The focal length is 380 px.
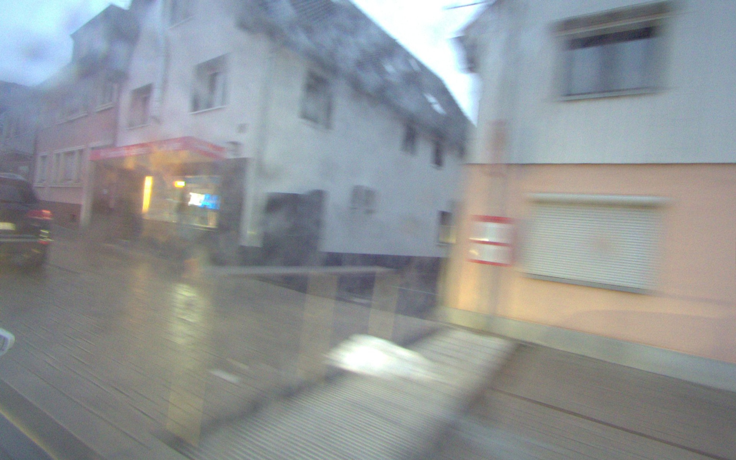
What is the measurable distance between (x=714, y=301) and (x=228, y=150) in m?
9.44

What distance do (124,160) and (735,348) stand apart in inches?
564

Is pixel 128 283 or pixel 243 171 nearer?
pixel 128 283

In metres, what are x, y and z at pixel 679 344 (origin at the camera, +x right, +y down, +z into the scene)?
(4.14, 1.34, 5.06)

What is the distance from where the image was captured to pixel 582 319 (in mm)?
5659

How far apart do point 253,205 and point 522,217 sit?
19.3 feet

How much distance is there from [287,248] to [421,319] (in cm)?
846

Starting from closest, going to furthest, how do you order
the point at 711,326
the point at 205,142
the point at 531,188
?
1. the point at 711,326
2. the point at 531,188
3. the point at 205,142

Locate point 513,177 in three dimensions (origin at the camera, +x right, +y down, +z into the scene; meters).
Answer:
(2.40, -1.00, 6.28)

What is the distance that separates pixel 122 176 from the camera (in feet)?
44.0

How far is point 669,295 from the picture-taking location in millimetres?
5135

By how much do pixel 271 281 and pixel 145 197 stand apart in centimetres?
641

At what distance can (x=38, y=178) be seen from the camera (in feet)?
67.8

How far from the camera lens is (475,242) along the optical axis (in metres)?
6.57

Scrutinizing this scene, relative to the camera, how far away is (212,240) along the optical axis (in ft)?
30.7

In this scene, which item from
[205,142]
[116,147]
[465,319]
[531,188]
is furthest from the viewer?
[116,147]

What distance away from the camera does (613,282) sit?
547 centimetres

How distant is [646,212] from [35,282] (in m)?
9.55

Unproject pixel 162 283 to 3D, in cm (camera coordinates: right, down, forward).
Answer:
(-394, 80, 721)

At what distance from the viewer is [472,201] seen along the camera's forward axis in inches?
261

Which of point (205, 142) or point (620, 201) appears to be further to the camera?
point (205, 142)

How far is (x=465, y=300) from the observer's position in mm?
6592
